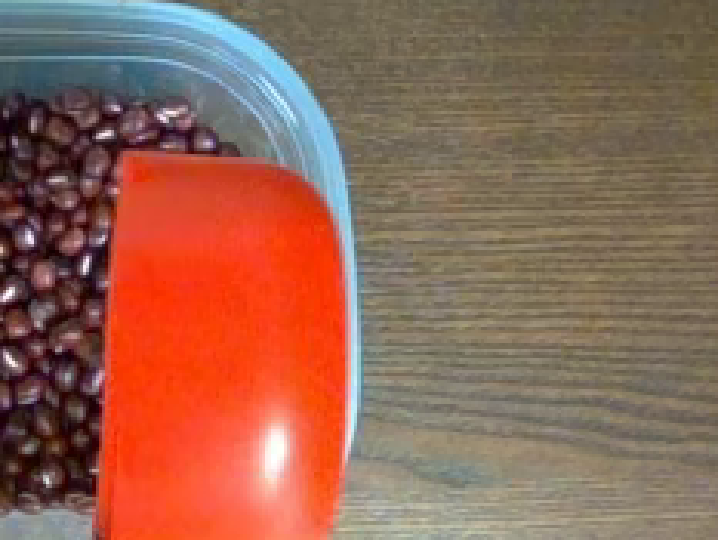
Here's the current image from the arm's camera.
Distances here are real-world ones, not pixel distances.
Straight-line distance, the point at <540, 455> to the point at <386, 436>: 4.2 centimeters.
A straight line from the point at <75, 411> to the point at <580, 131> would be 16.1 centimeters long.
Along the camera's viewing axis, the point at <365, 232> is 27.6 centimeters out.
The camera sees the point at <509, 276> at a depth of 28.7 centimeters.
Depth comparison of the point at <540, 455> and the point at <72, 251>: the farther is the point at <540, 455>.
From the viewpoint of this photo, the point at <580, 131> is 29.6 centimeters away.
